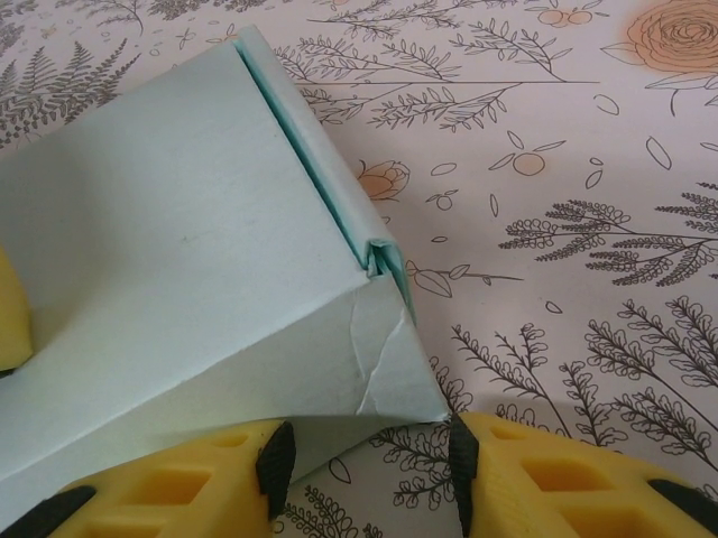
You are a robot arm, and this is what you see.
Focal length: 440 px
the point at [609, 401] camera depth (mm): 94
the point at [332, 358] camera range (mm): 82
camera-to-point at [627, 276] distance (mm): 108
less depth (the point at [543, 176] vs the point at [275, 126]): point at [275, 126]
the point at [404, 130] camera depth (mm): 155
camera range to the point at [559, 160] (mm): 131
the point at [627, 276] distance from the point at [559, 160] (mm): 42
